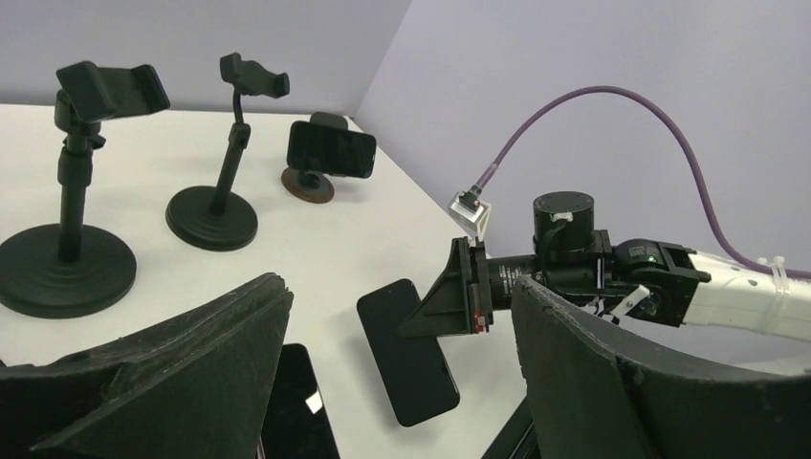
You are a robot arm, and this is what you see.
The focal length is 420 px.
Tell me: which way should the gripper move sideways to line up with the gooseneck stand at (66, 262), left or right?
left
The gooseneck stand at (66, 262) stays put; if you carried the dark phone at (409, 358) there, would you move it right or left across the image?
left
If the camera-carrying gripper advances 9 cm, do the fingertips stop short of the point even with the gooseneck stand at (66, 262)? Return a boolean.
true
Relative to the photo, should the gooseneck stand at (66, 262) be pushed down or up so it arrives at the dark phone?
down
